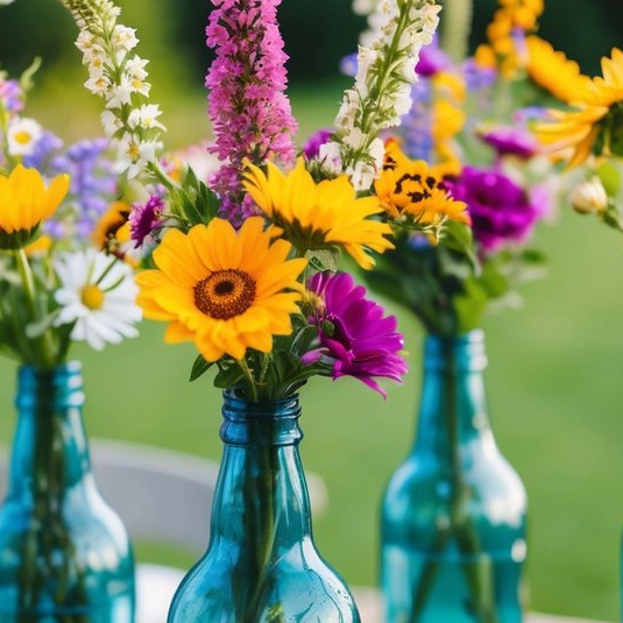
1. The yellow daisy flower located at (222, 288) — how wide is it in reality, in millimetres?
Something like 70 mm.
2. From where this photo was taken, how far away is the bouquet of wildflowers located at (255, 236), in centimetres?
It's roughly 112.7 cm from the lens.
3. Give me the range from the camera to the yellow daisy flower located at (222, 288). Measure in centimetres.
Somewhere near 113.0 cm.
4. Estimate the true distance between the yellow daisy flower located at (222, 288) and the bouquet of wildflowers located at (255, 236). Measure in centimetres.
roughly 2.6 cm
